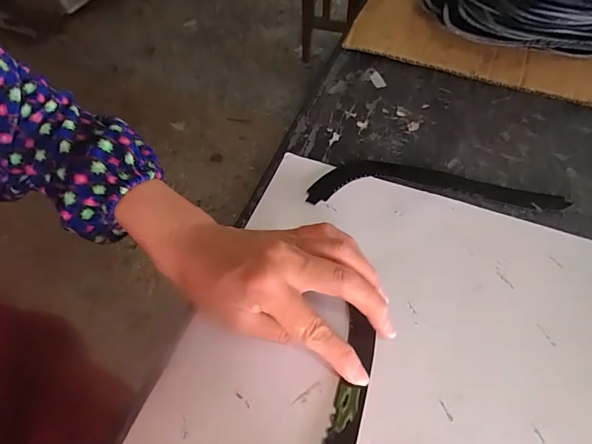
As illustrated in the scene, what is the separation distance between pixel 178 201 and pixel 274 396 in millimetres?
154

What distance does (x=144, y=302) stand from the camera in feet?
3.971

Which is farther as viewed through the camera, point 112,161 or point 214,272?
point 112,161

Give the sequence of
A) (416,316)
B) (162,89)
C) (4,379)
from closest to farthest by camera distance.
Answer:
(416,316) < (4,379) < (162,89)

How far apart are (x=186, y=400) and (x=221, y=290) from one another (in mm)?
70

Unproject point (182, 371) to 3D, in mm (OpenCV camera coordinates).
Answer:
(-72, 94, 261)

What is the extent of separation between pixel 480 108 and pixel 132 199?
13.05 inches

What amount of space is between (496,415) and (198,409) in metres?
0.181

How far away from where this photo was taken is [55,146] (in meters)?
0.309

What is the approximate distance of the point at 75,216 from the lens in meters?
0.300

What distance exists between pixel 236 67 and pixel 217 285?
166.8 centimetres

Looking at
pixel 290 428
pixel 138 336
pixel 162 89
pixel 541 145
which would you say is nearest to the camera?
pixel 290 428

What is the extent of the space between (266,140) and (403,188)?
1.137m

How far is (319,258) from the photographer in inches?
10.24

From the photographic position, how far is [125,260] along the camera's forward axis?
4.073 feet

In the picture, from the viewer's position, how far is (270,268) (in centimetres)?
24.7

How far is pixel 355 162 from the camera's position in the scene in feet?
1.212

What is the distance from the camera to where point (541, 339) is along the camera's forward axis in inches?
10.91

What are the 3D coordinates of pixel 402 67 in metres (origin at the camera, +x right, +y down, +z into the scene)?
(0.115, -0.166, 0.447)

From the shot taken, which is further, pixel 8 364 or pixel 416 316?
pixel 8 364

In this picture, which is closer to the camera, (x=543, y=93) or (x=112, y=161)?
(x=112, y=161)

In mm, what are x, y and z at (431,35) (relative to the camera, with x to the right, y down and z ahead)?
(153, -210, 468)

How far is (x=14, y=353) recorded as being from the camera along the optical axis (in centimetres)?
34.9
